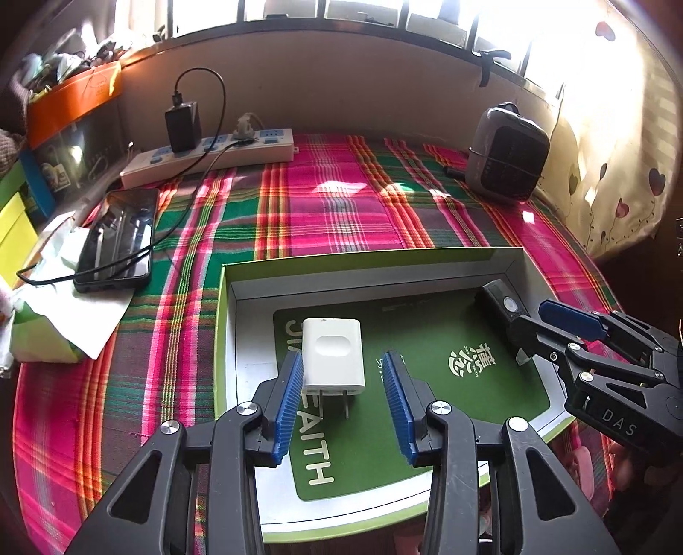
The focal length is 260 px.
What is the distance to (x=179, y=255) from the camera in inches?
7.57

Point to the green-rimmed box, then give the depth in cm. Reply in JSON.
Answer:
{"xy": [222, 325], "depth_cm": 12.8}

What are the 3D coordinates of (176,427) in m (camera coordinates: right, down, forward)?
(-0.051, 0.043, 0.062)

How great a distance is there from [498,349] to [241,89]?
1.680 ft

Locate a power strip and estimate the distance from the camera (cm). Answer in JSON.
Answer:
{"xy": [214, 154], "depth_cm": 27.3}

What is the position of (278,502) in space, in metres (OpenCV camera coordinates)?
(-0.031, 0.106, 0.097)

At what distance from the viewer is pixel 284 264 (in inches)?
6.09

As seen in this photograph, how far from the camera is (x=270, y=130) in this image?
1.055ft

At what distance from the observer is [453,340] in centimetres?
16.8

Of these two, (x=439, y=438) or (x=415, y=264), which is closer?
(x=439, y=438)

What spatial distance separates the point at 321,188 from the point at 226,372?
21.8cm

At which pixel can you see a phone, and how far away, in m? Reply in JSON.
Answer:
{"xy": [120, 239], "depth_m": 0.172}

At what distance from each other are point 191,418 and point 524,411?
0.216m

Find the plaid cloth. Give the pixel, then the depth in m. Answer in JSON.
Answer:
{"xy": [342, 205], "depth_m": 0.252}

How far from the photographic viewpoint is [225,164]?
0.286 metres

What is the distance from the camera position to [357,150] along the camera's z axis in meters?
0.354

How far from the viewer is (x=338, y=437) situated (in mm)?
124

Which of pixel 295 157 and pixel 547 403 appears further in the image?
pixel 295 157

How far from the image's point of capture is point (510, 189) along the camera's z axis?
293 mm

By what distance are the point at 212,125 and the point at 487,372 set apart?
0.530 meters

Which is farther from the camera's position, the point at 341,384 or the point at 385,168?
the point at 385,168

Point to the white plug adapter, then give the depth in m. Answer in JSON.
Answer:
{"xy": [333, 354], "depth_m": 0.133}
